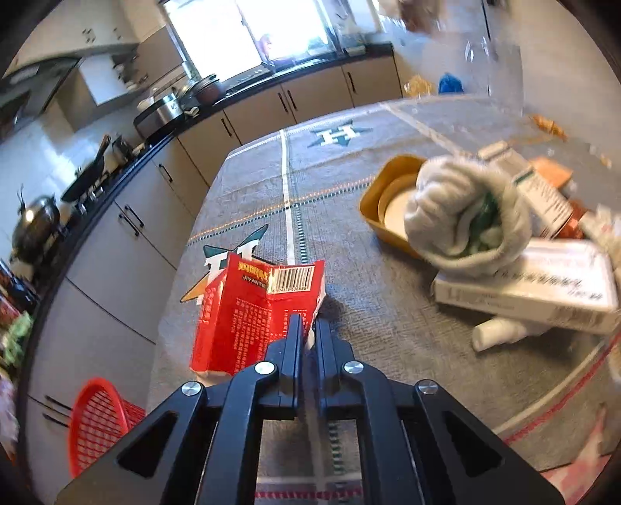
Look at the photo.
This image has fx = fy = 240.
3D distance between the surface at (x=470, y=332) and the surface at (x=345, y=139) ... 305 mm
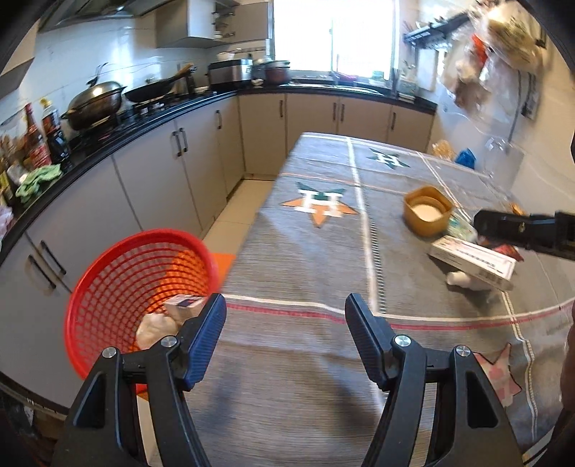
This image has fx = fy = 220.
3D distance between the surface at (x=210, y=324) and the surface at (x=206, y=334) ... 7 mm
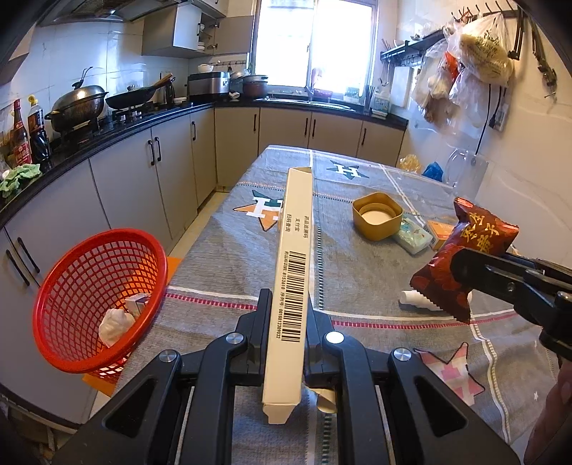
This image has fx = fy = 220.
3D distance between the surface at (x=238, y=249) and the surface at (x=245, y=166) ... 1559 mm
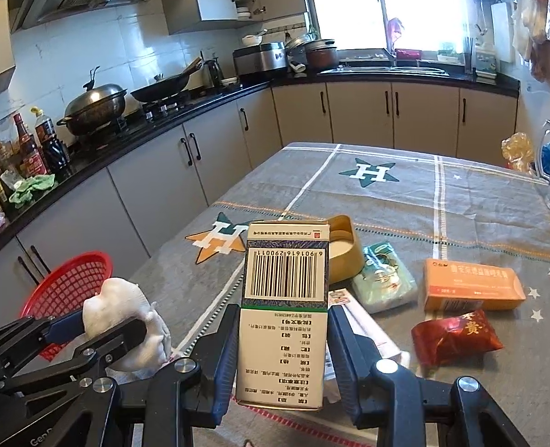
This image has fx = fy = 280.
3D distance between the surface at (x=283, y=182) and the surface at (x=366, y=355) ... 413 mm
